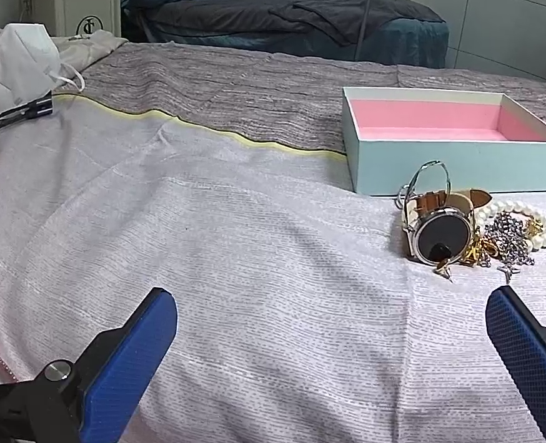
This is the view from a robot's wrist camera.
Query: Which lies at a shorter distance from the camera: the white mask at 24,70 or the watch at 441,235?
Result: the watch
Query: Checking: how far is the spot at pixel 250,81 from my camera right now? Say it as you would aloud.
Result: five hundred forty-three millimetres
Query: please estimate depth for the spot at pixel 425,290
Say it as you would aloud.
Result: two hundred five millimetres
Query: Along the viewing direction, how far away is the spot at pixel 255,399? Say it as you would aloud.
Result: one hundred seventy millimetres
